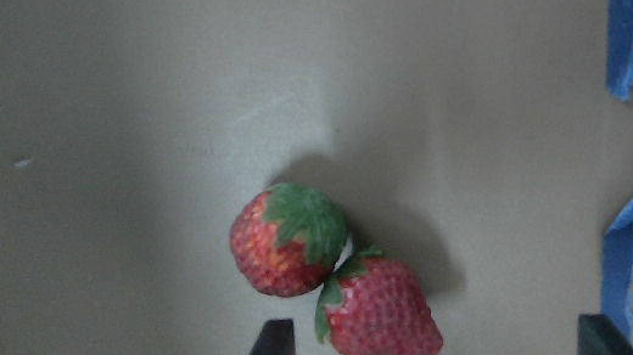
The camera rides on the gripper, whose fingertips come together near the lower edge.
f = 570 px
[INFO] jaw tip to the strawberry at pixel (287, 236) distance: 5 cm
